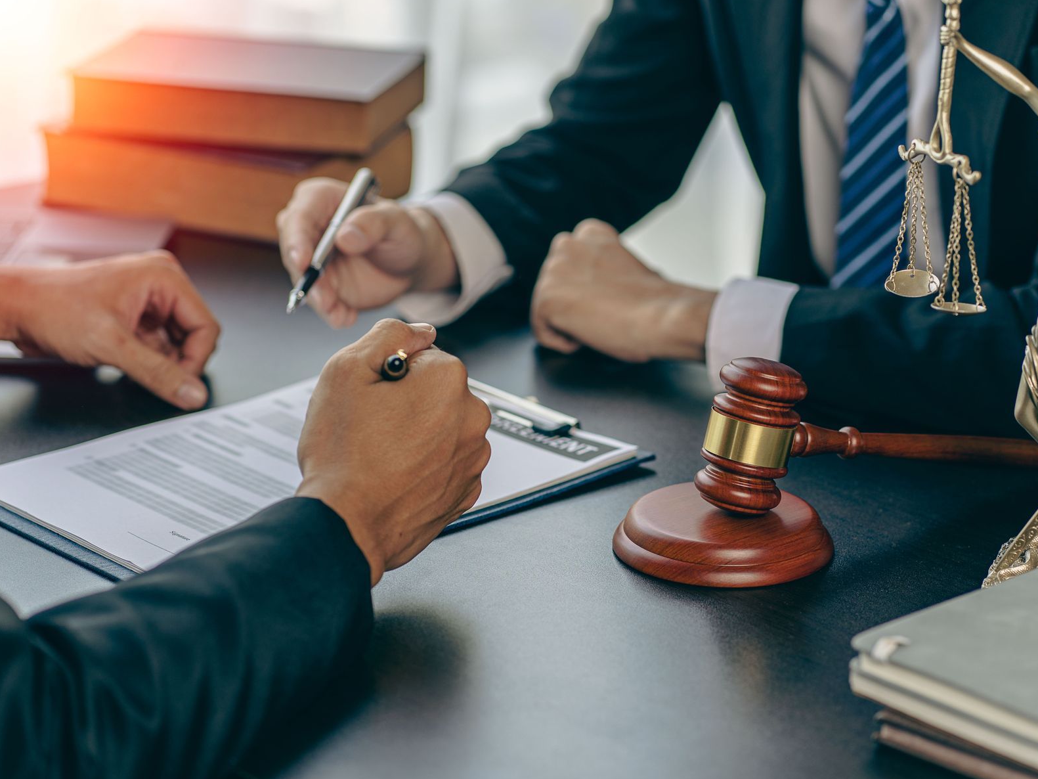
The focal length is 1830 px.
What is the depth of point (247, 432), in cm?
97.3
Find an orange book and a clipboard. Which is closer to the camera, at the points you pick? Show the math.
Orange book: at (203, 179), depth ≈ 138.8 cm
Clipboard: at (482, 515), depth ≈ 87.5 cm
Comparison: 87.5 < 138.8
Answer: clipboard
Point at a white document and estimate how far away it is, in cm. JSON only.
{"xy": [230, 474], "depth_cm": 91.5}
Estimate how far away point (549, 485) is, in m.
0.907
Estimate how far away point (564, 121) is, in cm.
137.8
